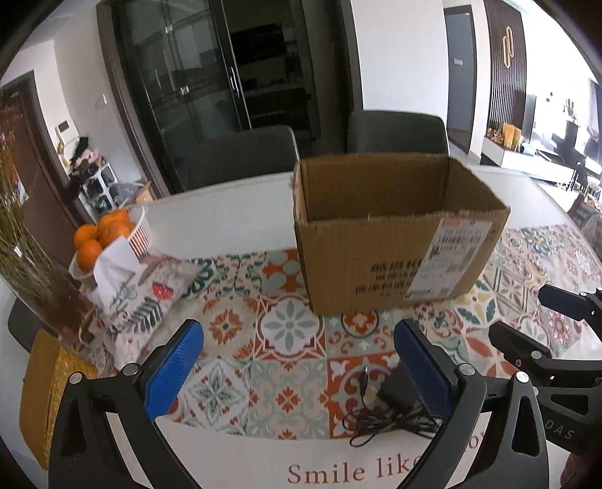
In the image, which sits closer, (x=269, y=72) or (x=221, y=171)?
(x=221, y=171)

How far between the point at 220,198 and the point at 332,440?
56.2cm

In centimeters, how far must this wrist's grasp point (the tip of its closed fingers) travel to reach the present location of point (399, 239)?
12.3

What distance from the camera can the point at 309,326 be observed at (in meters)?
0.291

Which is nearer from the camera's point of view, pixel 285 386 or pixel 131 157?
pixel 285 386

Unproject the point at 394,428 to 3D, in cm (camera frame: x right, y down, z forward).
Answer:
(10.4, 18.7, 18.2)

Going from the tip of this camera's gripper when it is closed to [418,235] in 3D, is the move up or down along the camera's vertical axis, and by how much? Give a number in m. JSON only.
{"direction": "up", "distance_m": 0.054}

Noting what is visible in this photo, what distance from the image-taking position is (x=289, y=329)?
29.3cm

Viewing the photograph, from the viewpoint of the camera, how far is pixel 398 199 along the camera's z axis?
1.061ft

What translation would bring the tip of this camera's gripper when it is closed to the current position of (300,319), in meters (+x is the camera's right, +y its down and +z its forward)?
(0.003, 0.050, 0.170)

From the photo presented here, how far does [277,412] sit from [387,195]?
0.326m

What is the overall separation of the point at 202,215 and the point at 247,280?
0.261 metres

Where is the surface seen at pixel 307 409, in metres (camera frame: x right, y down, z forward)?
(0.011, 0.171, 0.217)

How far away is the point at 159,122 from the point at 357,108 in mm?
1334

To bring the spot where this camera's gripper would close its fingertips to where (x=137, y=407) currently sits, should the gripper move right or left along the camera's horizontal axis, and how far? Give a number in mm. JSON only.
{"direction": "left", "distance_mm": 49}

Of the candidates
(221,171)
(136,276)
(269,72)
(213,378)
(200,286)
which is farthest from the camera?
(269,72)

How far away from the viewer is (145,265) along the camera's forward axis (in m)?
0.323

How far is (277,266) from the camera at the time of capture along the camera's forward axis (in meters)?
0.371

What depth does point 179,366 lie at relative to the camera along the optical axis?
8.2 centimetres

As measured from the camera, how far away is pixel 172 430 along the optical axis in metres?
0.201

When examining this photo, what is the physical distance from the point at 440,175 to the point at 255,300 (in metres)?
0.339

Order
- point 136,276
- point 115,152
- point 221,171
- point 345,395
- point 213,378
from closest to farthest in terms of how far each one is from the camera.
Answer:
point 345,395 < point 213,378 < point 136,276 < point 221,171 < point 115,152

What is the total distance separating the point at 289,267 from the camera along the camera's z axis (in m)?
0.367

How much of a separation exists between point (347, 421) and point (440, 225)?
0.222 metres

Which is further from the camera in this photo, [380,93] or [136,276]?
[380,93]

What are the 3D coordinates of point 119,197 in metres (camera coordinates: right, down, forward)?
(-1.354, -0.442, 1.329)

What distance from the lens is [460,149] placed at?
235.4cm
